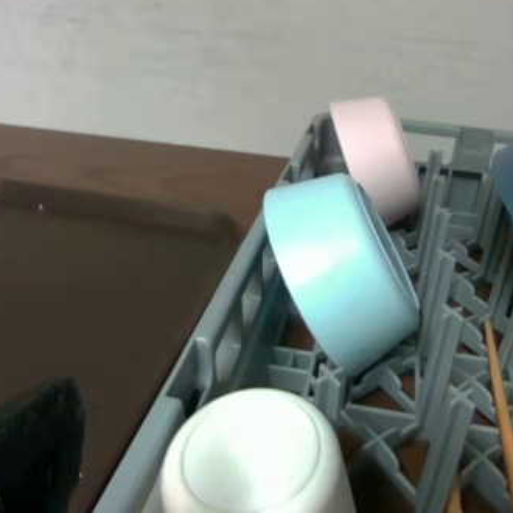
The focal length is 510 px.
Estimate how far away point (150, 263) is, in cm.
41.5
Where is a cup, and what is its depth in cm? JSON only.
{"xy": [246, 454], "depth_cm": 15.8}
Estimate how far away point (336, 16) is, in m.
0.547
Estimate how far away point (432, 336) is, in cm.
32.2
